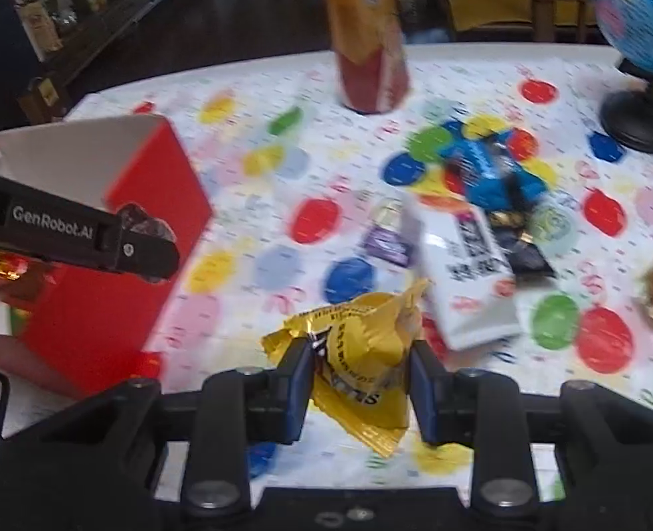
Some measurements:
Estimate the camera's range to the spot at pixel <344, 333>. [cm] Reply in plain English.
Estimated at 13.8 centimetres.
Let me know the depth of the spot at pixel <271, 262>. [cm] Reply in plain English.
It's roughly 39.3 centimetres from the lens.
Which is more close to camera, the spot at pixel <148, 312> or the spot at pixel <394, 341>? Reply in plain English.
The nearer one is the spot at pixel <394, 341>.
